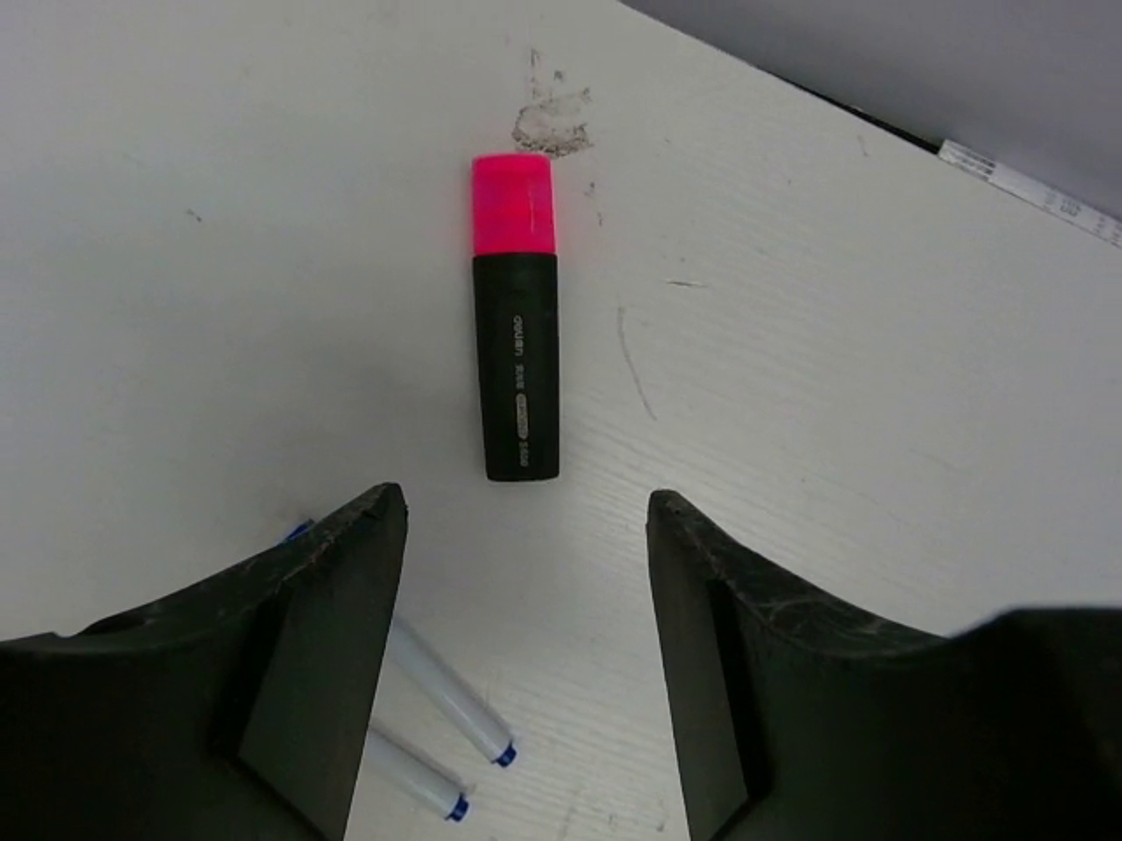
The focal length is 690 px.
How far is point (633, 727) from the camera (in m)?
0.235
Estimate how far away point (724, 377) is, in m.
0.239
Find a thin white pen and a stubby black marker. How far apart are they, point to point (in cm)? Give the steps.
Thin white pen: pixel (407, 649), depth: about 22.7 cm
Stubby black marker: pixel (512, 184), depth: about 21.9 cm
Gap across the image: about 15.5 cm
Depth gap = 22.7 - 21.9 = 0.8 cm
Distance = sqrt(gap across the image^2 + depth gap^2) = sqrt(15.5^2 + 0.8^2) = 15.5 cm
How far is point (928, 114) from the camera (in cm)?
24.3
